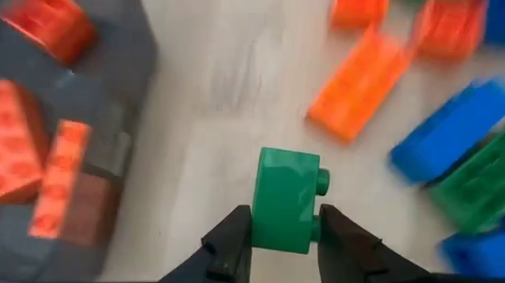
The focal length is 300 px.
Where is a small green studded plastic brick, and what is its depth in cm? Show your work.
Location: (292, 179)
Edge pixels: (282, 251), (296, 153)
Span in the image = √((296 − 282)² + (251 − 153)²) = 99 px
Physical span ≈ 3.1 cm
Distance from the camera = focal length × physical span / span in the image = 300 × 3.1 / 99 = 9.4 cm
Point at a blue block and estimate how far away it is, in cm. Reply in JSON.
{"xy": [489, 255], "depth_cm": 15.0}
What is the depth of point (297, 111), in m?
0.195
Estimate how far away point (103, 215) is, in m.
0.164
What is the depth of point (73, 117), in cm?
19.1
